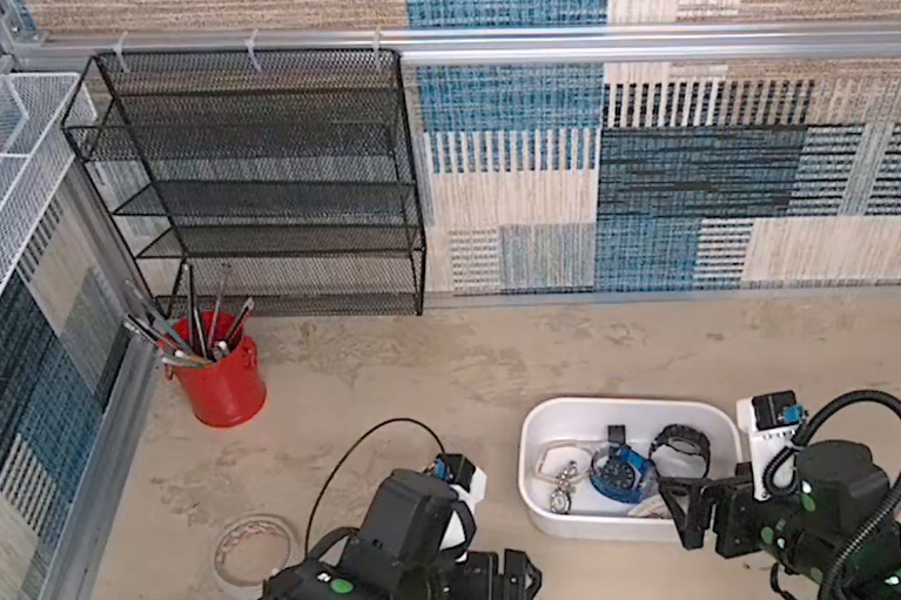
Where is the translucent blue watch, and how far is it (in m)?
(626, 474), 1.037 m
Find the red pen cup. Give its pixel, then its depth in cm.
(222, 376), 106.1 cm
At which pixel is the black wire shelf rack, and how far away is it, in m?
(321, 202), 1.151 m
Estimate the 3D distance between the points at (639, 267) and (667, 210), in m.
0.099
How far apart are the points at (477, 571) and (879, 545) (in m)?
0.325
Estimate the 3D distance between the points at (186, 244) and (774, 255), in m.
0.788
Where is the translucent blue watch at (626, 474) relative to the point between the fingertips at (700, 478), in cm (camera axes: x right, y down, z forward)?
-5.7, 1.2, 15.6
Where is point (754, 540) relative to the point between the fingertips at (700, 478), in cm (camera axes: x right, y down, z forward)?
2.9, 4.4, -9.8
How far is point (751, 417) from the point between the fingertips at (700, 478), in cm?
11.7
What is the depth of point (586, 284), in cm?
125.7
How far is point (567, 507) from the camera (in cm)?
100.9
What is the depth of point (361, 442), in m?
0.833
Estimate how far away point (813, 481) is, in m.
0.679
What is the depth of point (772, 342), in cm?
119.0
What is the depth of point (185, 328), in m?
1.062
